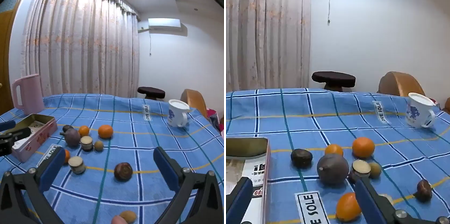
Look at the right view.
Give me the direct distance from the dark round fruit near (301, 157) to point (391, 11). 2.76 m
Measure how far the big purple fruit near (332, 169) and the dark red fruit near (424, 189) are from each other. 0.16 m
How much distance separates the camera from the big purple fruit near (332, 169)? 0.23 m
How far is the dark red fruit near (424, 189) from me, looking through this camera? 0.23 m
